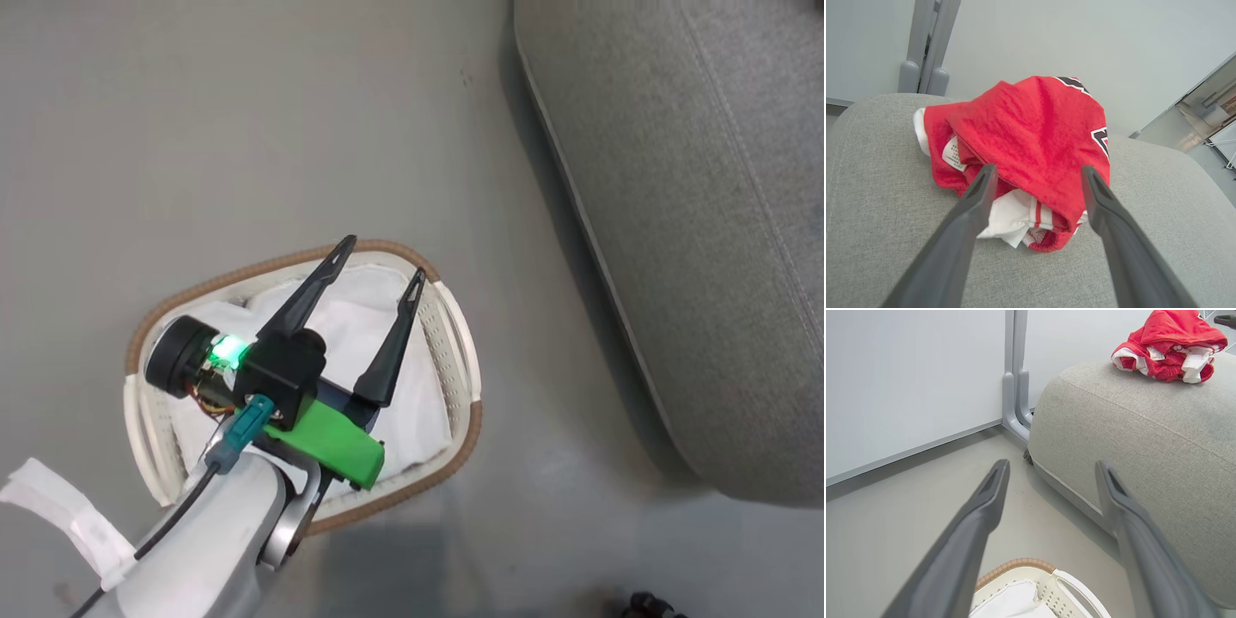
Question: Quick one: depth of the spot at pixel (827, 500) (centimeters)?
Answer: 56.5

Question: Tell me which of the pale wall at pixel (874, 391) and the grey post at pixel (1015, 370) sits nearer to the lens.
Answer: pale wall

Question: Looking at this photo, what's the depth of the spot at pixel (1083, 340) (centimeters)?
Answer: 85.7

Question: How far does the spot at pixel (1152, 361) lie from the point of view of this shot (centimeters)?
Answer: 38.0

